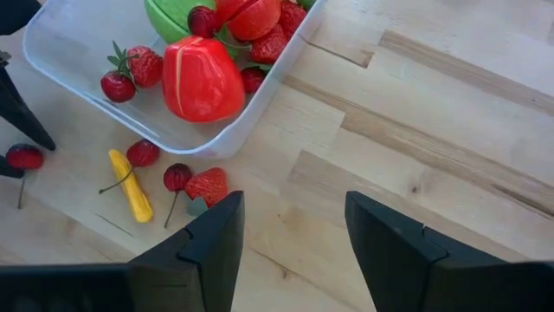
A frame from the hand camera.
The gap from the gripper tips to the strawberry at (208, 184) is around 0.111 metres.
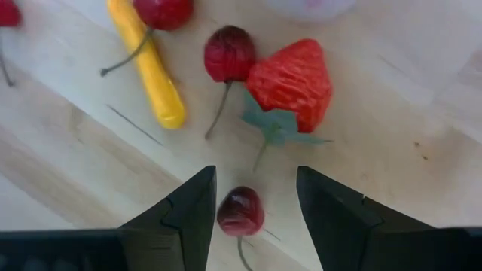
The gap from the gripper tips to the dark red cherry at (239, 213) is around 0.019 metres.
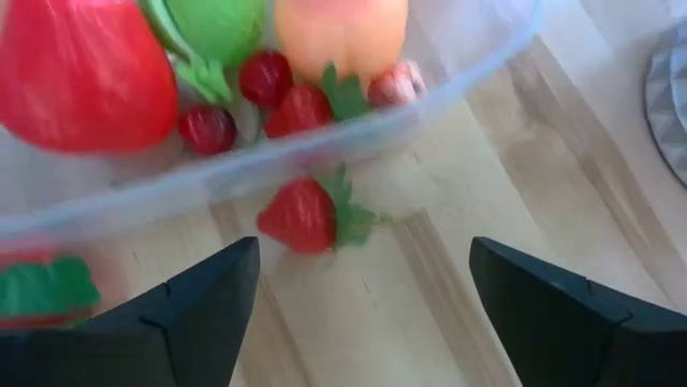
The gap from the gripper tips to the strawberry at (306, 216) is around 0.034 metres.
